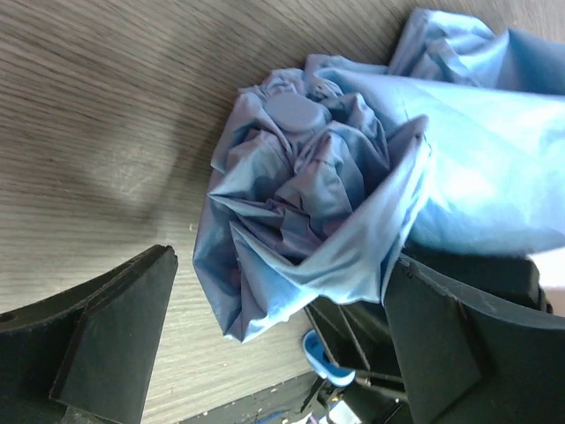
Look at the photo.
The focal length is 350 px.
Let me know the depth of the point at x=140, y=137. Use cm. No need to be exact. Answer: 13 centimeters.
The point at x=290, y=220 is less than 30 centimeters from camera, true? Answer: Yes.
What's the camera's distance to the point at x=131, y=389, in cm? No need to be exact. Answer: 11 centimeters.
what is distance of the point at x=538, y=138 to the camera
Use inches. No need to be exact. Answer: 6 inches.
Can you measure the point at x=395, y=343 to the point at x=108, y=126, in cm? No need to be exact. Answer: 13 centimeters.
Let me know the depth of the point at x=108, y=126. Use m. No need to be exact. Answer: 0.12 meters.
